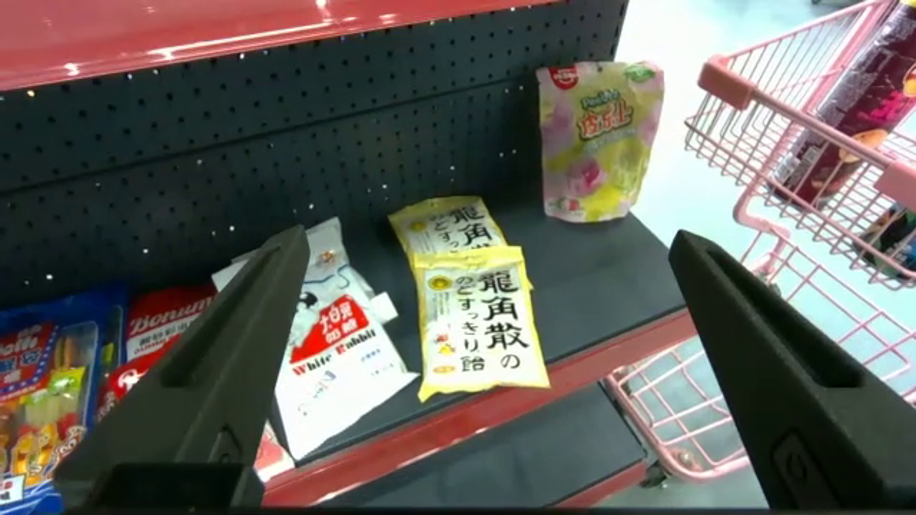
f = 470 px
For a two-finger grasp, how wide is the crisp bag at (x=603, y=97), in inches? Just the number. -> 6.0
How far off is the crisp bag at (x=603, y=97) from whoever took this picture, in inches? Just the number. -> 23.1
